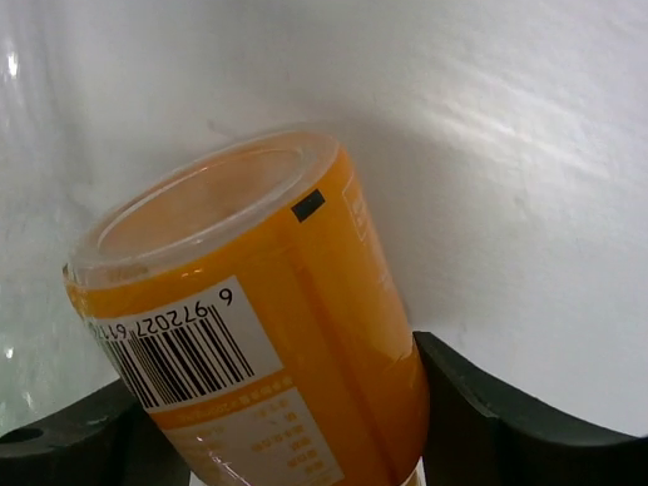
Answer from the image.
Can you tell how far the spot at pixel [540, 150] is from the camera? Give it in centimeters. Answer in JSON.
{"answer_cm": 14.1}
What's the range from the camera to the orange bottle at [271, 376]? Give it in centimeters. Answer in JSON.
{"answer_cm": 8.5}
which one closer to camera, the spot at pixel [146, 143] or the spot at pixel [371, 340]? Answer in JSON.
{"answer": "spot at pixel [371, 340]"}
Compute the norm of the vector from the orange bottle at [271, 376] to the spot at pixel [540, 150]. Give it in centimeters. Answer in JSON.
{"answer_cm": 10.2}
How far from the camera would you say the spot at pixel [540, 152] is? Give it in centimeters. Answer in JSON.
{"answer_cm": 14.1}
